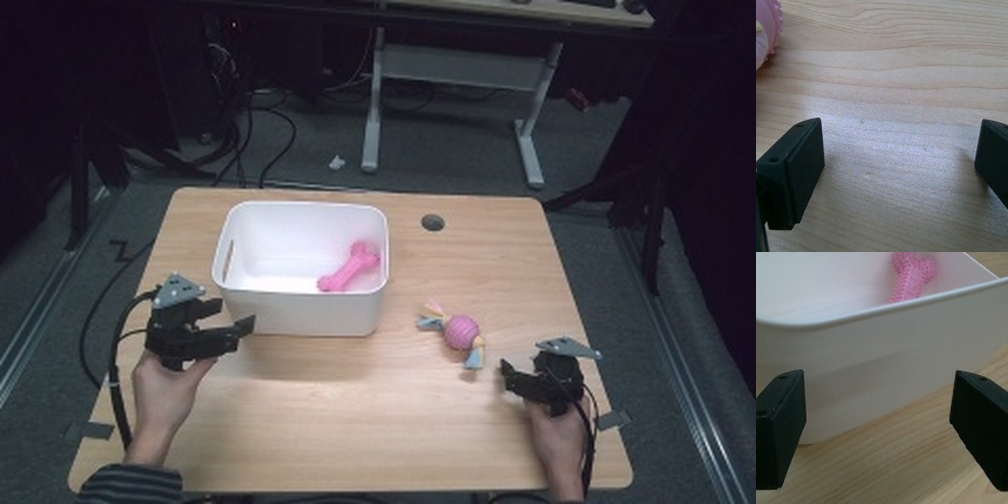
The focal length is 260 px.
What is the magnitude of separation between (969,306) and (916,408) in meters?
0.13

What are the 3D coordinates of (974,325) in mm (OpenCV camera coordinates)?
(62, -36, 178)

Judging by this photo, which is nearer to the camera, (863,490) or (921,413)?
(863,490)

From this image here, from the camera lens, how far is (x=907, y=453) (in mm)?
234

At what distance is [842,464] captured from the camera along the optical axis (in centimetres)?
21.4

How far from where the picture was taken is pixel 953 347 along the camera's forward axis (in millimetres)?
194

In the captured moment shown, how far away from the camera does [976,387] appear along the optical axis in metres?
0.09

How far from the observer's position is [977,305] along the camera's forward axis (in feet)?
0.51

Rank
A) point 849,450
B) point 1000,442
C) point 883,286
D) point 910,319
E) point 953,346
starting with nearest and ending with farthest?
point 1000,442, point 910,319, point 953,346, point 849,450, point 883,286

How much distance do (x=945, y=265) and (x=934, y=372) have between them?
0.539 feet

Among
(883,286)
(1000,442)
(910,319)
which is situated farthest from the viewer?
(883,286)

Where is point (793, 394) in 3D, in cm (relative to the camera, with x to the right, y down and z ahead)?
(-3.0, 0.5, 8.2)

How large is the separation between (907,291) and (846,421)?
6.75 inches

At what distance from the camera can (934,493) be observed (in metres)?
0.22

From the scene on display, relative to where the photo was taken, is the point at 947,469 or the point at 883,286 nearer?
the point at 947,469

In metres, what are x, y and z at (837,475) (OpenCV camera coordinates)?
(-0.037, 0.080, 0.208)

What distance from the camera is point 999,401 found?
8.1 centimetres

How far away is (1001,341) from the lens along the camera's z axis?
0.803ft

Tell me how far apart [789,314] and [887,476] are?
20.5 cm

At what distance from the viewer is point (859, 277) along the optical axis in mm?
319

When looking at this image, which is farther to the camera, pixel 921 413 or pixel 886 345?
pixel 921 413

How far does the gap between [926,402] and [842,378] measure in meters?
0.15

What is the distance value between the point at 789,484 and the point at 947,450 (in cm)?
14.3
